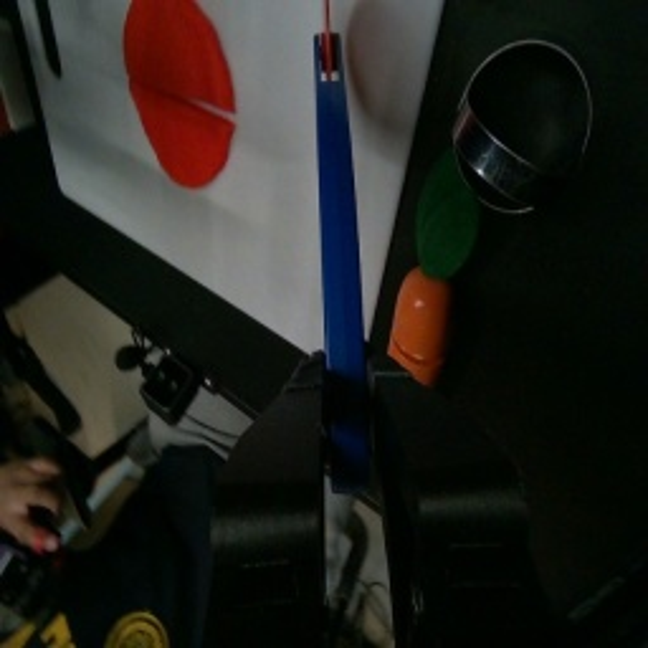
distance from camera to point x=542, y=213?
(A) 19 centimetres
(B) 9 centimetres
A
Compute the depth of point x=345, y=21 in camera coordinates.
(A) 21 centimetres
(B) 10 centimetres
A
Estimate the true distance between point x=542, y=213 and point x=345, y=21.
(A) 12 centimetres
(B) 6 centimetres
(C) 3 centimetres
A
